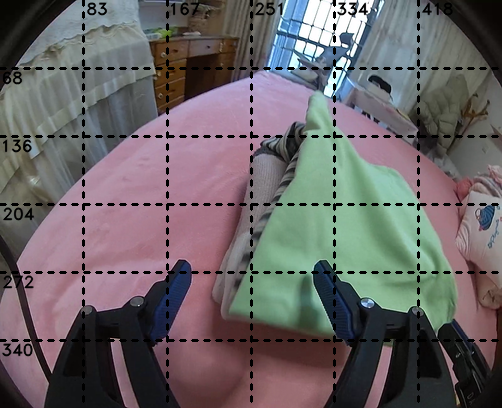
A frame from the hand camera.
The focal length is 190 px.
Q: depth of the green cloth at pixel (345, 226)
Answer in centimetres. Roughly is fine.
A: About 14 cm
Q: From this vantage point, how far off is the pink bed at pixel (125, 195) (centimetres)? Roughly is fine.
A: About 27 cm
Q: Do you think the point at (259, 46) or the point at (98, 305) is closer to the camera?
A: The point at (98, 305)
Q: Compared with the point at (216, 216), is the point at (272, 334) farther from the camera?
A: Nope
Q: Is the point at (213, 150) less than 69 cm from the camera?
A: Yep
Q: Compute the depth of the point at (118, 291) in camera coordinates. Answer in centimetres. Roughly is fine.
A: About 19 cm
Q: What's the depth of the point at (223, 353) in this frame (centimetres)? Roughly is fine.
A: About 19 cm
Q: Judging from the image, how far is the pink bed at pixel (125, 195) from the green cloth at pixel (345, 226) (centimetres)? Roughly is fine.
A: About 31 cm
